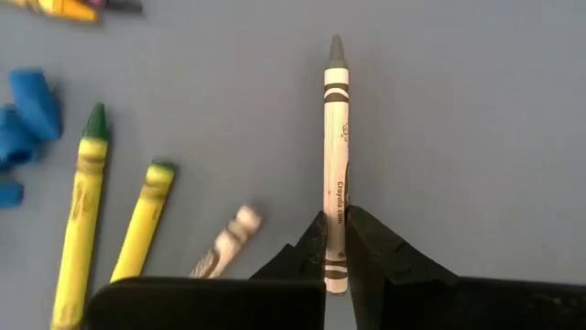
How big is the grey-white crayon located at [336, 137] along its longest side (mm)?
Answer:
Somewhere around 90 millimeters.
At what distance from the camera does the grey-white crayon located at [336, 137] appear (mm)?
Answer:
Depth: 100 millimeters.
